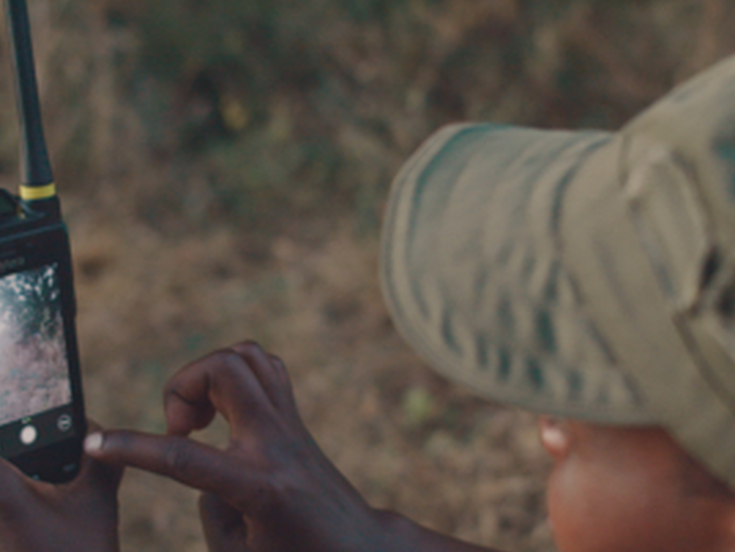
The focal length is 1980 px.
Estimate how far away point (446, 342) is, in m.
0.73
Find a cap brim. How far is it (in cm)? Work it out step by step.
Pixel: (501, 271)
Edges: (441, 129), (564, 416)
Size in the image = √((564 − 441)² + (416 − 129)²) = 312 px
Physical size ≈ 11.5 cm
Distance from the camera = focal length × physical size ÷ size in the image = 1980 × 11.5 ÷ 312 = 73.0 cm
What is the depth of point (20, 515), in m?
0.84
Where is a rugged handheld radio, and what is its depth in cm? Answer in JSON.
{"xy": [9, 299], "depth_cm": 89.2}
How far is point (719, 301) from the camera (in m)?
0.66
